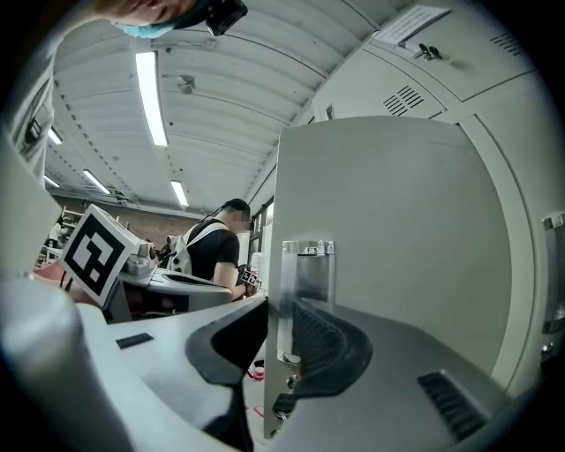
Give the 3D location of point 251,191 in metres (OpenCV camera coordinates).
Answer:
(-0.691, -0.854, 2.818)

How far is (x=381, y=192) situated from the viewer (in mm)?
99

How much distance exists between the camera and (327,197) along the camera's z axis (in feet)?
0.365

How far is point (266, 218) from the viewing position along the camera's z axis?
9.848 feet

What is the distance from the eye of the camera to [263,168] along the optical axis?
7.141ft

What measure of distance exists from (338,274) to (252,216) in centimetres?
389.9

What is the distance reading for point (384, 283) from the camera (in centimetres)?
8.5

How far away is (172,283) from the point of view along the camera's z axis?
0.386 feet

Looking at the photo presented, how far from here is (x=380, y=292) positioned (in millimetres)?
85

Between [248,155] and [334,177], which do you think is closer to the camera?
[334,177]

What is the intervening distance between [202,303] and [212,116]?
2034 mm

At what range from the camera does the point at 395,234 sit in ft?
0.293

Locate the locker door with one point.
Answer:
(397, 248)

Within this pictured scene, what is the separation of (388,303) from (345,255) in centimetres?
5.2

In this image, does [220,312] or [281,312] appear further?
[281,312]

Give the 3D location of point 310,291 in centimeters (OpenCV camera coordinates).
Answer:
(2.2, 5.0, 10.1)

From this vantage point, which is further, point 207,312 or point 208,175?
point 208,175

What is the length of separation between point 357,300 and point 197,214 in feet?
13.364
